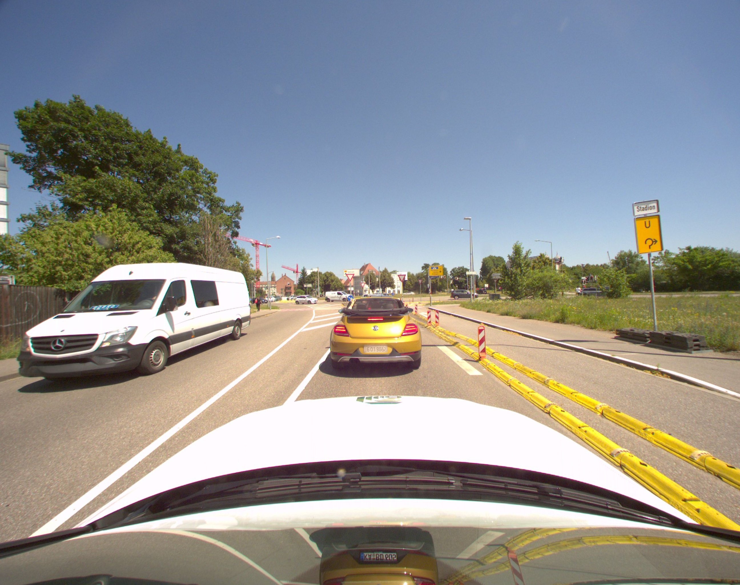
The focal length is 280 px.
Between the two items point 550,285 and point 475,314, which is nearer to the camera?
point 475,314

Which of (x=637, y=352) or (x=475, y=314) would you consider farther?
(x=475, y=314)

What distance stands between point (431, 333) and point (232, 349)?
6.68 metres

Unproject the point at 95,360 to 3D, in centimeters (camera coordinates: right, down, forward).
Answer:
(-549, 135, 544)

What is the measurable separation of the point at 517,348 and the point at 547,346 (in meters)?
0.91

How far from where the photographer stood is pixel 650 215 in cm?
679

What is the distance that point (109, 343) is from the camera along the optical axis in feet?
18.1

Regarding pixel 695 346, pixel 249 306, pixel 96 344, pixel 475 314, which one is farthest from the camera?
pixel 475 314

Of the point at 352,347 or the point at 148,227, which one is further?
the point at 148,227

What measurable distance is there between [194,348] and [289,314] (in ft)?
53.7

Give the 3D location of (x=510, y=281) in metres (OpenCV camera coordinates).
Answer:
(13.56, -0.89, 27.83)

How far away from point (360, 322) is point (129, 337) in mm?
4795

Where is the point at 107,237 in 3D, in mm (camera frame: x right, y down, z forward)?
(-13564, -2650, 14015)

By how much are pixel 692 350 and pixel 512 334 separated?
4180 millimetres

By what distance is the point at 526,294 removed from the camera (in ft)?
89.6

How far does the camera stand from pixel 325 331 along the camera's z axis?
1127 centimetres

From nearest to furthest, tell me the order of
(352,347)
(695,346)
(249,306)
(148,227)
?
(352,347) < (695,346) < (249,306) < (148,227)

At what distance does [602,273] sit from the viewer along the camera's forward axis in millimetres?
27815

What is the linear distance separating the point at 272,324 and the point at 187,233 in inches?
448

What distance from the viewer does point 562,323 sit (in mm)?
10933

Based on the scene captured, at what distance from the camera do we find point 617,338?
25.1 ft

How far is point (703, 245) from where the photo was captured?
1939 inches

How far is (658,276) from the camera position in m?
55.0
